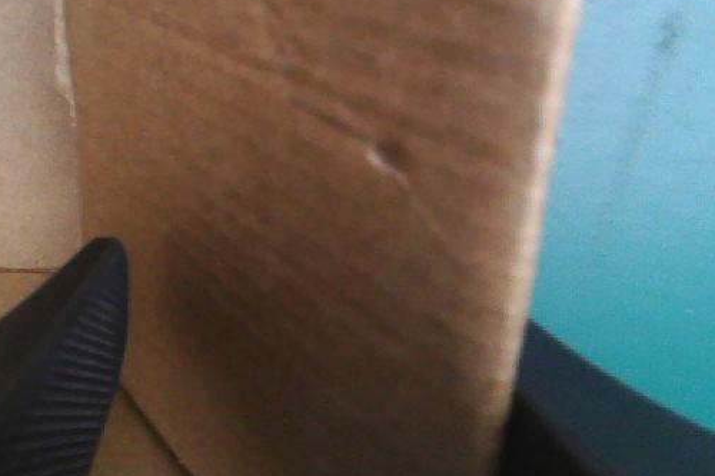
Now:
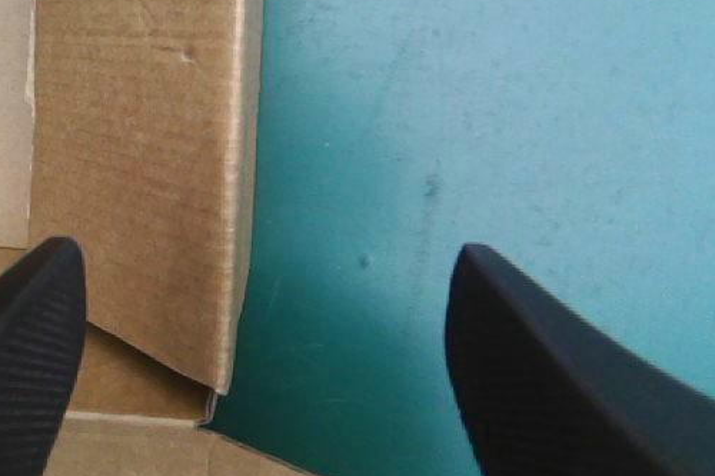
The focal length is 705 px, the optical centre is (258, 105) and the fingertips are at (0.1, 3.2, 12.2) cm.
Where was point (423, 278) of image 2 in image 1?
[632, 164]
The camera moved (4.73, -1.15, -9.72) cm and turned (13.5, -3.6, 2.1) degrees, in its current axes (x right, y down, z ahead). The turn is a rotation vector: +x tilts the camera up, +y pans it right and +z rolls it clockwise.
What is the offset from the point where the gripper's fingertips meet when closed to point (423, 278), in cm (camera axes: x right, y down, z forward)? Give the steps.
Same point in image 1: (632, 164)
Lens distortion: small
Corrected for the turn = (632, 164) rotated by (-13.5, 3.6, -2.1) degrees = (716, 327)
Shift in x = 716 - 423 = 293 px
Pixels from centre = 716 - 258 = 458 px
Depth = (focal length * move right - pixels from centre * move ahead) / shift = (705 * 4.73 - 458 * (-9.72)) / 293 = (3334.65 - (-4451.76)) / 293 = 7786.41 / 293 = 26.6 cm
Right of the camera = (x - centre x) * depth / focal length = (423 - 258) * 26.6 / 705 = 6.2 cm
Down from the camera = (y - centre y) * depth / focal length = (278 - 105) * 26.6 / 705 = 6.5 cm
From the fingertips = (right, down, depth) - fingertips = (6.2, 6.5, 26.6) - (0.1, 3.2, 12.2) = (6.1, 3.3, 14.4) cm
Between the fingers? no
